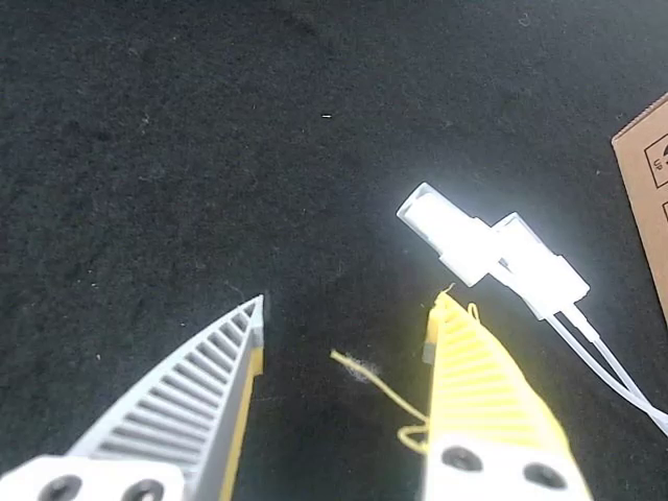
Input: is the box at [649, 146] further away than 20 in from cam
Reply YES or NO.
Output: NO
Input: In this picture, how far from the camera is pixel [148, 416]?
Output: 3.5 in
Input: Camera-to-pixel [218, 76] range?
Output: 7.9 in
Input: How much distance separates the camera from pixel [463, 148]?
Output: 8.8 in
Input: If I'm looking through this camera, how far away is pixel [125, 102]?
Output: 7.2 in
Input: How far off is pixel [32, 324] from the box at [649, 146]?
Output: 11.1 in
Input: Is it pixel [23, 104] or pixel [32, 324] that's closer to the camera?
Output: pixel [32, 324]
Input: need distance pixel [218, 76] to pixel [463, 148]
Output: 4.6 in
